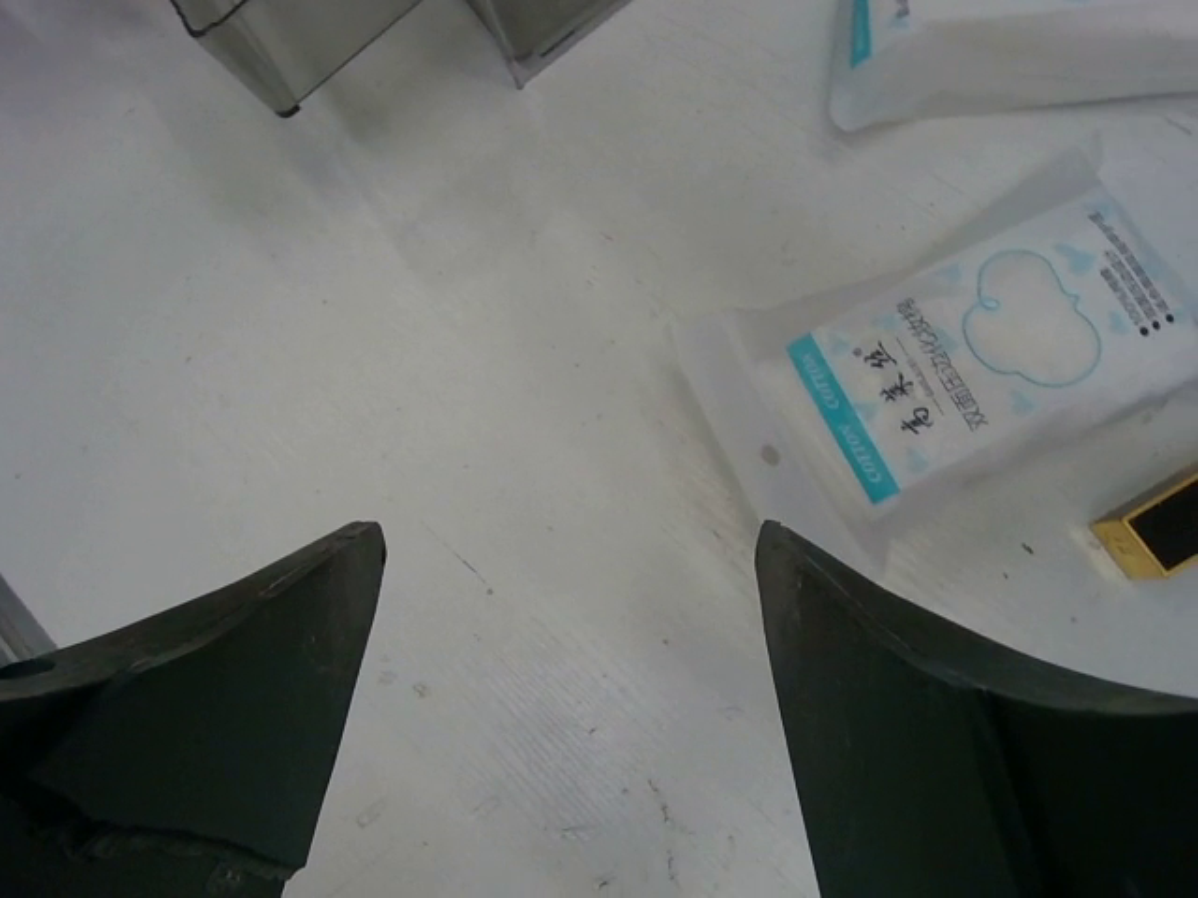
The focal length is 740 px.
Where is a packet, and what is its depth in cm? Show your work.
Location: (858, 401)
Endpoints: (735, 465), (1154, 249)
Apparent size = sqrt((1154 - 735)**2 + (465 - 249)**2) = 471 px
Physical size ~ 15.5 cm
Distance from the camera = focal length * physical size / apparent size = 740 * 15.5 / 471 = 24.4 cm
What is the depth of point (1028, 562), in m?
0.260
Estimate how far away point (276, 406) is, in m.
0.328
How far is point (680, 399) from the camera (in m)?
0.294
